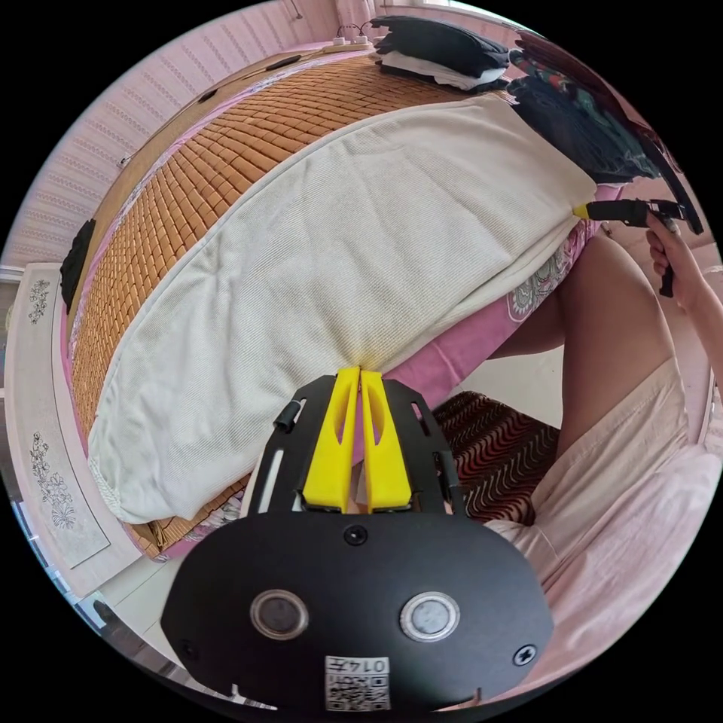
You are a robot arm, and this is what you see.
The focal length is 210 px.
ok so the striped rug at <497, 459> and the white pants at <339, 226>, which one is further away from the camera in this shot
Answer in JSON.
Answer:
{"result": "striped rug"}
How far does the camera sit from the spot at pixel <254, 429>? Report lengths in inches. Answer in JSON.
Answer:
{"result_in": 8.1}
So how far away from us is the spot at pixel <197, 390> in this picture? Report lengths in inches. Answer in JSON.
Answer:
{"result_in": 8.5}
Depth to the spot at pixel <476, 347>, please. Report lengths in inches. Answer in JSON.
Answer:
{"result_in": 9.4}
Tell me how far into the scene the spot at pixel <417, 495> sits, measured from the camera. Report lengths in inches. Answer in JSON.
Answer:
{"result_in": 2.4}
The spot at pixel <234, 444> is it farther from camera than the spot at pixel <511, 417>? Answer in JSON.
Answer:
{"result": false}
